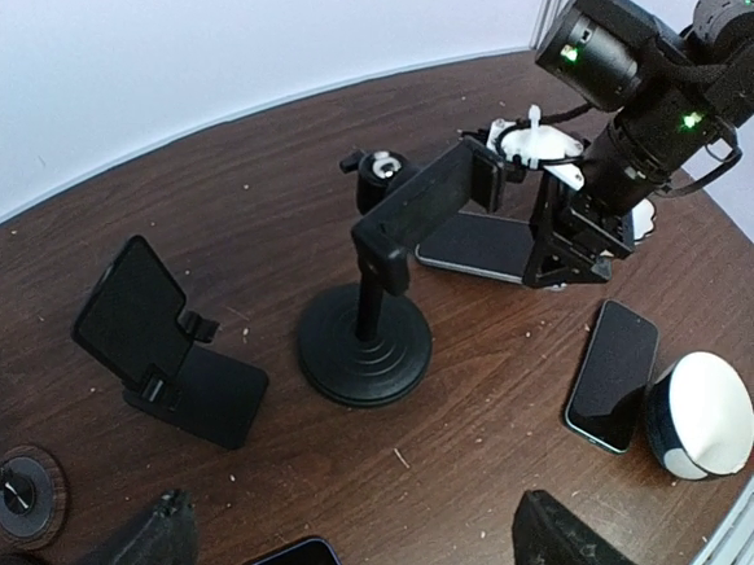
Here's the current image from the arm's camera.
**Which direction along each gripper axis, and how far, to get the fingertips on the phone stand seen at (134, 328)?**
4.9 in to the left / 1.0 in down / 5.2 in forward

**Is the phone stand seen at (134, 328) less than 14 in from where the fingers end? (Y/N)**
Y

